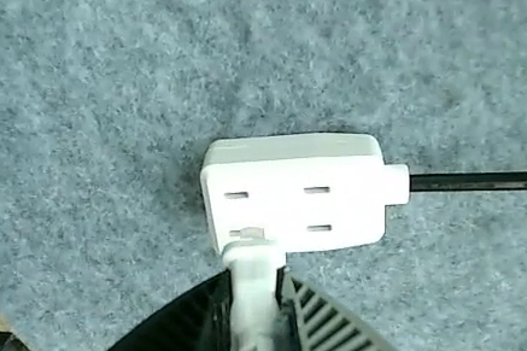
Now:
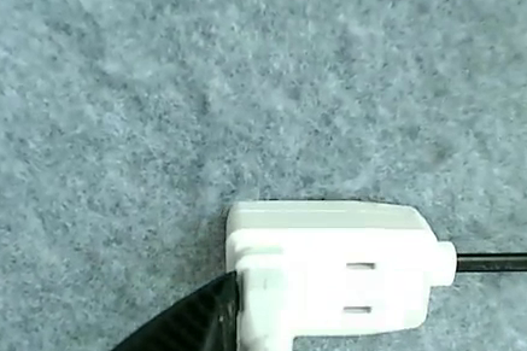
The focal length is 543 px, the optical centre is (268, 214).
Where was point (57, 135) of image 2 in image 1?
[118, 47]
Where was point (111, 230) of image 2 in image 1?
[155, 138]
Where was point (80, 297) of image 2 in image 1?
[122, 194]
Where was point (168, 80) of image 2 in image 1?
[217, 8]
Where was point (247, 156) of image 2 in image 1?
[279, 84]
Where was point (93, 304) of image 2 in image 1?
[133, 202]
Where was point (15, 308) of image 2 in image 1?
[67, 196]
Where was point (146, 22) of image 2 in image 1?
out of view
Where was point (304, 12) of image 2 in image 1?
out of view
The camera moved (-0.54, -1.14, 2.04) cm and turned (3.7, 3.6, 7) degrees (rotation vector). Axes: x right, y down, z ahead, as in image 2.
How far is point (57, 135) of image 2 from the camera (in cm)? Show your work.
Same point in image 1: (118, 47)
Lens distortion: small
Without the rotation = (118, 47) rotated by (-3.7, -3.6, -7) degrees = (66, 103)
Disparity in y = 103 − 135 = -32 px
Pixels from centre = 103 − 214 = -111 px
Depth = (focal length × move down − pixels from centre × move ahead) / disparity = (543 × (-1.14) − (-111) × 2.04) / (-32) = (-619.02 − (-226.44)) / (-32) = -392.58 / (-32) = 12.3 cm
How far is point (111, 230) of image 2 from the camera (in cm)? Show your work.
Same point in image 1: (155, 138)
Lens distortion: small
Without the rotation = (155, 138) rotated by (-3.7, -3.6, -7) degrees = (113, 189)
Disparity in y = 189 − 230 = -41 px
Pixels from centre = 189 − 214 = -25 px
Depth = (focal length × move down − pixels from centre × move ahead) / disparity = (543 × (-1.14) − (-25) × 2.04) / (-41) = (-619.02 − (-51)) / (-41) = -568.02 / (-41) = 13.9 cm
